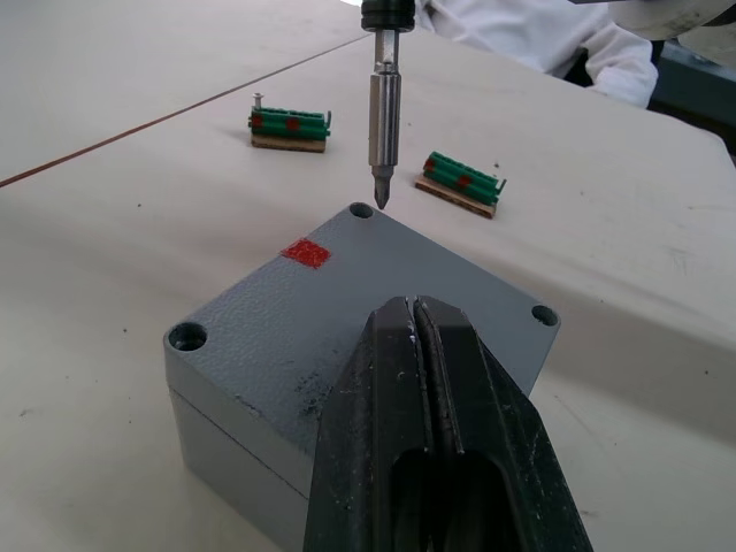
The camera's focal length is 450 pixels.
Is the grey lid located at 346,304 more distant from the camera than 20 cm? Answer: no
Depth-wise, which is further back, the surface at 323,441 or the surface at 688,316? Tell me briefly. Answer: The surface at 688,316 is further away.
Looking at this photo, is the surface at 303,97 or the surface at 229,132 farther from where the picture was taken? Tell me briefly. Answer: That's the surface at 303,97.
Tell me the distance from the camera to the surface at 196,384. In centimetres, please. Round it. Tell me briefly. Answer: About 10 cm from the camera.
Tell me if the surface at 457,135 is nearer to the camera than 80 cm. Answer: yes
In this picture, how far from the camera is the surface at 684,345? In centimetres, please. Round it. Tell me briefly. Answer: About 22 cm from the camera.
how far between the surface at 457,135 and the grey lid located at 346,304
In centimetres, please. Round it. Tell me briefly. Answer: I get 27 cm.
